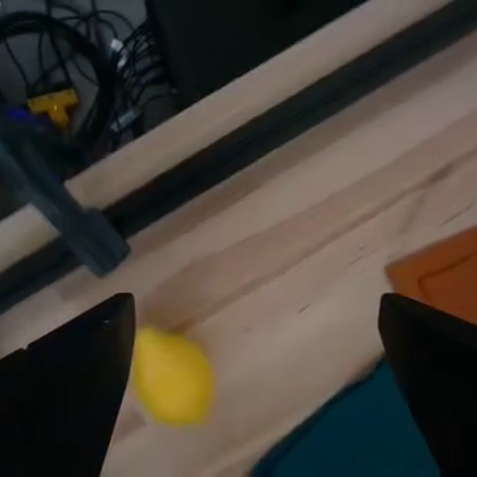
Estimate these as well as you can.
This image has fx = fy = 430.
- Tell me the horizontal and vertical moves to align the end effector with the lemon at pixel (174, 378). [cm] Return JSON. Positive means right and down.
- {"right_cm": -4, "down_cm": 9}
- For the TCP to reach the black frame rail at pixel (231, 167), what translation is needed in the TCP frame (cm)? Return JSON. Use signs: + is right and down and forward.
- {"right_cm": 0, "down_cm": -1, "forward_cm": 14}
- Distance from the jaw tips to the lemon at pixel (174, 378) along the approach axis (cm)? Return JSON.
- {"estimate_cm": 10}
